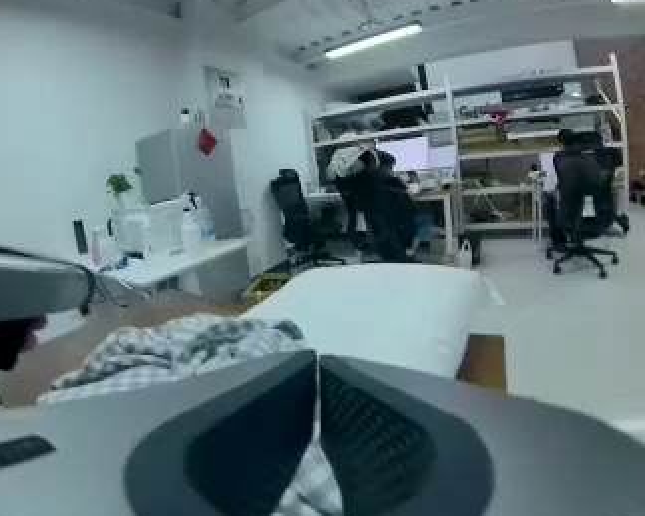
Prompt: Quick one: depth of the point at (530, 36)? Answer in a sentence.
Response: The camera sees the point at (530, 36) at a depth of 8.5 feet.

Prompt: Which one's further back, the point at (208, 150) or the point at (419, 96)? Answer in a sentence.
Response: When the point at (208, 150) and the point at (419, 96) are compared by camera distance, the farther is the point at (419, 96).

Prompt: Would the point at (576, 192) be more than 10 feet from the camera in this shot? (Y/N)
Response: N

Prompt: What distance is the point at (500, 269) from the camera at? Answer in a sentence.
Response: In camera coordinates, the point at (500, 269) has a depth of 8.0 feet.

